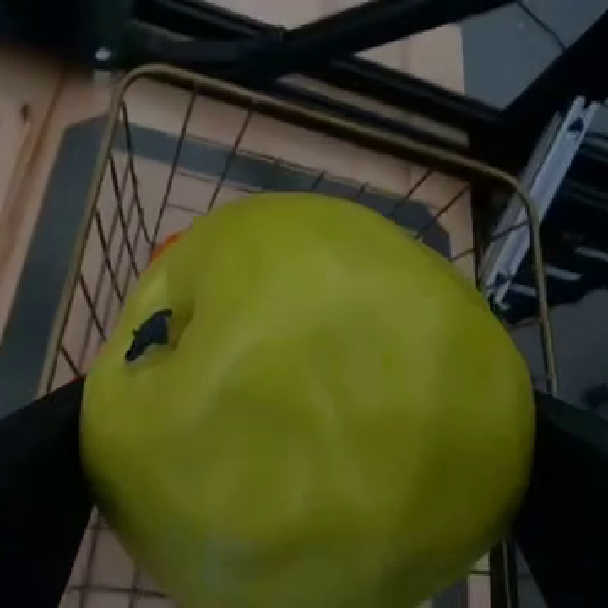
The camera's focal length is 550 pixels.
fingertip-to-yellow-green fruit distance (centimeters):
3.8
